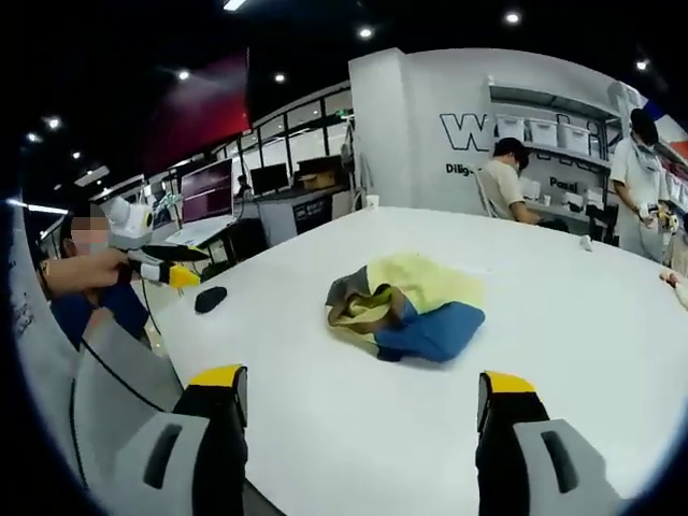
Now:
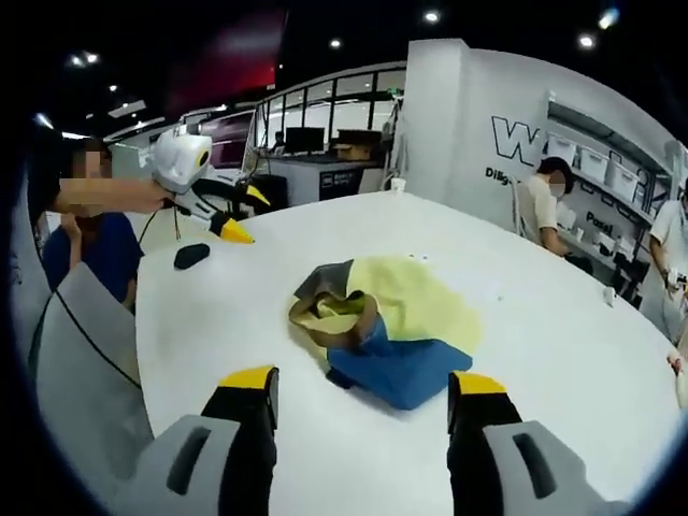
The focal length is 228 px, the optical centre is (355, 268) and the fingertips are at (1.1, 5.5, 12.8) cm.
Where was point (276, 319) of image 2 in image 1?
[317, 328]
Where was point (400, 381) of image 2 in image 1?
[440, 338]
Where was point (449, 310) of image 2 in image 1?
[456, 282]
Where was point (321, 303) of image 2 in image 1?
[353, 304]
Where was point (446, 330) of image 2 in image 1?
[459, 295]
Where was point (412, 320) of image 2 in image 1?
[430, 296]
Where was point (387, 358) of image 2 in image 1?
[423, 323]
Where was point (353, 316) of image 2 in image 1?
[383, 306]
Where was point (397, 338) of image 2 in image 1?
[424, 310]
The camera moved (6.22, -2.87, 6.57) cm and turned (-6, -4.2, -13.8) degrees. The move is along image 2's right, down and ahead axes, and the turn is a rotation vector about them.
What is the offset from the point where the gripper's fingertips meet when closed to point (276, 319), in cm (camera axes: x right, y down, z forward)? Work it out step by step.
Match in image 1: (317, 328)
Lens distortion: small
With the camera's turn undone = (317, 328) rotated by (6, 4.2, 13.8) degrees = (324, 294)
Shift in x = 324 - 276 = 48 px
Pixels from centre = 324 - 355 = -31 px
Depth = (focal length · move right - pixels from centre · move ahead) / shift = (228 · 6.22 - (-31) · 6.57) / 48 = (1418.16 - (-203.67)) / 48 = 1621.83 / 48 = 33.8 cm
Right of the camera ≈ -12.5 cm
Down from the camera ≈ 8.1 cm
Offset = (right, down, depth) - fingertips = (-12.5, 8.1, 33.8) - (1.1, 5.5, 12.8) = (-13.6, 2.6, 21.0) cm
Is that point where the fingertips would close? no
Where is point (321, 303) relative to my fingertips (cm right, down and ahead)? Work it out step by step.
Match in image 1: (353, 304)
Lens distortion: small
With the camera's turn undone = (353, 304) rotated by (6, 4.2, 13.8) degrees = (364, 281)
Shift in x = 364 - 321 = 43 px
Pixels from centre = 364 - 355 = 9 px
Depth = (focal length · move right - pixels from centre · move ahead) / shift = (228 · 6.22 - 9 · 6.57) / 43 = (1418.16 - 59.13) / 43 = 1359.03 / 43 = 31.6 cm
Right of the camera ≈ -4.8 cm
Down from the camera ≈ 5.0 cm
Offset = (right, down, depth) - fingertips = (-4.8, 5.0, 31.6) - (1.1, 5.5, 12.8) = (-5.9, -0.5, 18.8) cm
Is that point where the fingertips would close? no
